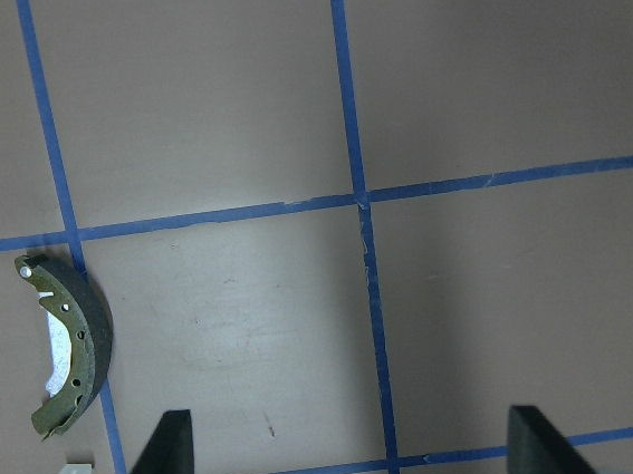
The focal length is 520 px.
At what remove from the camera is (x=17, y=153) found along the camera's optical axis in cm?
41.3

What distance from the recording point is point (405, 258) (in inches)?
17.03

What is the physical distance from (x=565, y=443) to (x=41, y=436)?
46.6cm

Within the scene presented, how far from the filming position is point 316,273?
434 mm

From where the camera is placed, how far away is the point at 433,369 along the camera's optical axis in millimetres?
450

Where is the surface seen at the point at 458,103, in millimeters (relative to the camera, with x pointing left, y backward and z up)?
(-112, -412, 106)

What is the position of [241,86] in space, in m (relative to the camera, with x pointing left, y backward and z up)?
(0.059, -0.407, 0.119)

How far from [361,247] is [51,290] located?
0.832ft

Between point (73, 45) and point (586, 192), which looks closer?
point (73, 45)

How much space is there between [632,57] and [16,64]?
0.484 m

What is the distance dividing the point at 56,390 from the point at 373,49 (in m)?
0.384

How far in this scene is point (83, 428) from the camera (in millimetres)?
454

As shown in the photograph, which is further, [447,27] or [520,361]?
[520,361]

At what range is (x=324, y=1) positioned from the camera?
0.397 meters

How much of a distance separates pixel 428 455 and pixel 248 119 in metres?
0.330

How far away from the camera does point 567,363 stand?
450mm

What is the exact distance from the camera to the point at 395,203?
425 mm

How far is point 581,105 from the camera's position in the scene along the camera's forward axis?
413 mm

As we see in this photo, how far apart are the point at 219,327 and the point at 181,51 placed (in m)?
0.227

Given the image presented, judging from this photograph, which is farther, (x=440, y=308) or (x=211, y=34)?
(x=440, y=308)

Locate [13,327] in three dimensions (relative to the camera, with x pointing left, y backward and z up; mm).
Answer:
(259, -438, -77)
